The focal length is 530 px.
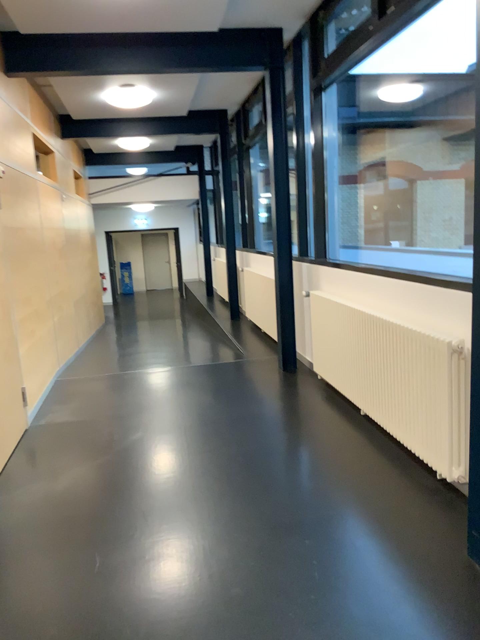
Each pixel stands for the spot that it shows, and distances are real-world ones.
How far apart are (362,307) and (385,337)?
15.9 inches

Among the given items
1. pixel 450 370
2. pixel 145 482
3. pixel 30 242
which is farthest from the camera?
pixel 30 242

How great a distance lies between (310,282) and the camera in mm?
4934

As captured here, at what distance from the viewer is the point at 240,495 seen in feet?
9.45

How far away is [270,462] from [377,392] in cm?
84

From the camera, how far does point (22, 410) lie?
398 centimetres

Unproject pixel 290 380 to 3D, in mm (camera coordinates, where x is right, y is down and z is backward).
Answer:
(467, 613, -4859)

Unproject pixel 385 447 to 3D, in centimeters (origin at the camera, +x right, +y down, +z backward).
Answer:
(92, 84, -334)

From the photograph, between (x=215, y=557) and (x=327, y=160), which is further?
(x=327, y=160)

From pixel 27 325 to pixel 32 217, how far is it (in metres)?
1.07

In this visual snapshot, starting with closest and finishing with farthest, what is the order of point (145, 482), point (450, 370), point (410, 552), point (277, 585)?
point (277, 585) → point (410, 552) → point (450, 370) → point (145, 482)

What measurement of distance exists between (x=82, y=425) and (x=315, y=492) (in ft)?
6.68

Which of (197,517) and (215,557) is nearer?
(215,557)

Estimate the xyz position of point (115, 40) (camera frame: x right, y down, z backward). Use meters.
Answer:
(-0.99, -2.18, -4.25)

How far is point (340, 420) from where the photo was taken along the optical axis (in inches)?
152

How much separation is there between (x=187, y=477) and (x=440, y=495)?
4.56ft

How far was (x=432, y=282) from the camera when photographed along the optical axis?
2955 millimetres

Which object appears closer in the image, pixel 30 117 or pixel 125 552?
pixel 125 552

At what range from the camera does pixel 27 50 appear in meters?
4.16

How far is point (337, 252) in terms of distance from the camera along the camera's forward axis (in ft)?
15.8

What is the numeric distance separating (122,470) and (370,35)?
127 inches

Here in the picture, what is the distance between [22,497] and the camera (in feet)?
9.91

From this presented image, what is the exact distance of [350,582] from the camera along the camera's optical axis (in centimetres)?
212
